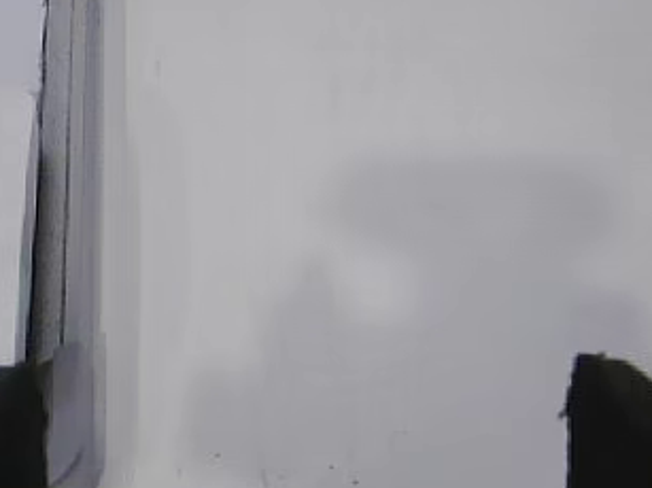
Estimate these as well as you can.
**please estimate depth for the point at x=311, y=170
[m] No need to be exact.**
Around 0.38 meters

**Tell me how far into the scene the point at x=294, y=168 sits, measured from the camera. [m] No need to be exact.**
Around 0.38 meters

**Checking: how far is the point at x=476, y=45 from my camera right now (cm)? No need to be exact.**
Around 42 centimeters

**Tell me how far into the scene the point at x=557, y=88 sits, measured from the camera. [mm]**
Around 410 millimeters

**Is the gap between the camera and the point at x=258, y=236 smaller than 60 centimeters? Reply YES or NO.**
YES

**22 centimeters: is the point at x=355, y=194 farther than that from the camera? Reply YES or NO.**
YES

